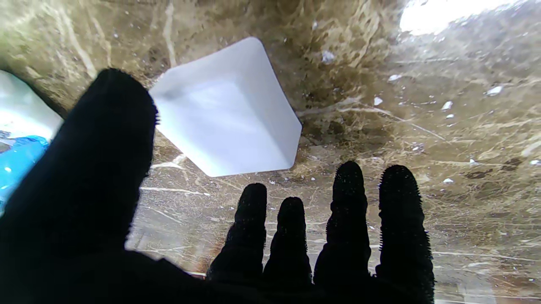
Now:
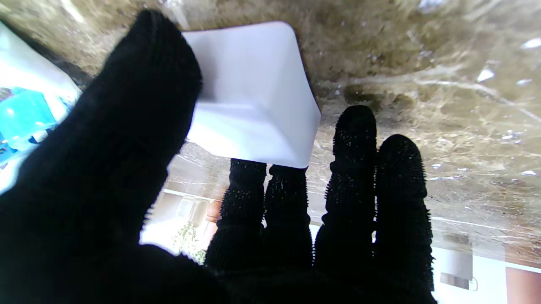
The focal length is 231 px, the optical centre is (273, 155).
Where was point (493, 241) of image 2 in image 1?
[468, 274]
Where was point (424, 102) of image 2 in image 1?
[349, 126]
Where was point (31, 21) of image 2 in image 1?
[55, 84]
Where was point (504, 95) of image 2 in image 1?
[396, 114]
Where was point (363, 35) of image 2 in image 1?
[296, 81]
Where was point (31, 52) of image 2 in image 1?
[48, 108]
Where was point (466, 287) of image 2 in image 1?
out of view
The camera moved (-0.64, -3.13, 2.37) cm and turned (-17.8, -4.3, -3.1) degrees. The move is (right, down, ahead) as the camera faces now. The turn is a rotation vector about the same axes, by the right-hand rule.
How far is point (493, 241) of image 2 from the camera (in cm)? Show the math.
In image 1: (468, 274)
Lens distortion: small
With the camera's turn undone = (468, 274) rotated by (17.8, 4.3, 3.1) degrees = (471, 208)
Shift in y = 208 − 241 = -33 px
Pixels from centre = 208 − 155 = 53 px
Depth = (focal length × move down − pixels from centre × move ahead) ÷ shift = (231 × (-3.13) − 53 × 2.37) ÷ (-33) = (-723.03 − 125.61) ÷ (-33) = -848.64 ÷ (-33) = 25.7 cm
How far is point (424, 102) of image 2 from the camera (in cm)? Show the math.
In image 1: (349, 126)
Lens distortion: small
With the camera's turn undone = (349, 126) rotated by (17.8, 4.3, 3.1) degrees = (381, 51)
Shift in y = 51 − 102 = -51 px
Pixels from centre = 51 − 155 = -104 px
Depth = (focal length × move down − pixels from centre × move ahead) ÷ shift = (231 × (-3.13) − (-104) × 2.37) ÷ (-51) = (-723.03 − (-246.48)) ÷ (-51) = -476.55 ÷ (-51) = 9.3 cm
